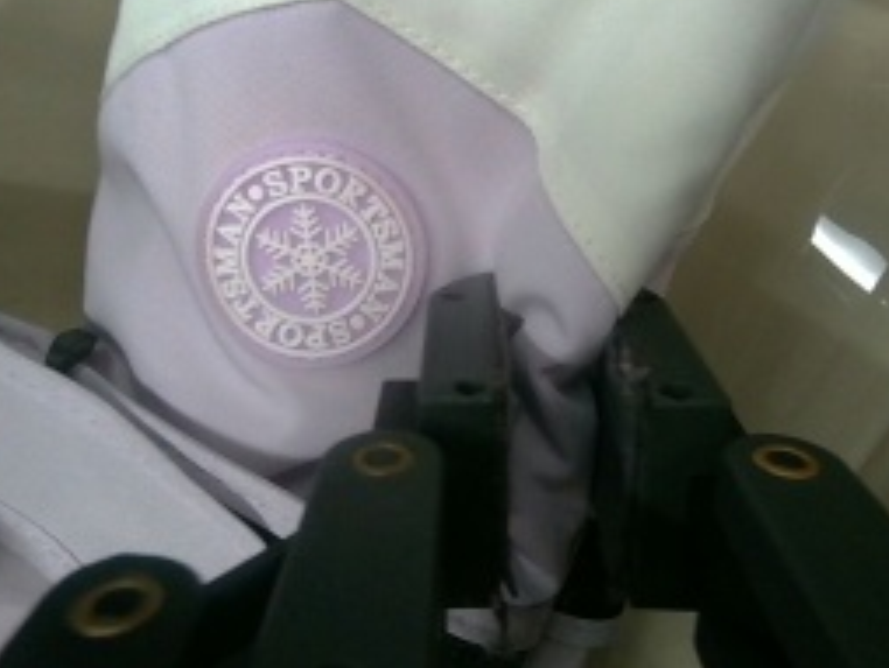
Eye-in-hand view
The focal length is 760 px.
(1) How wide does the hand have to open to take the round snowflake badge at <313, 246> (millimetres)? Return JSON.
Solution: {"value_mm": 25}
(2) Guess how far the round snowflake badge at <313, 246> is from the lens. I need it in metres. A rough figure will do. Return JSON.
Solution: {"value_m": 0.09}
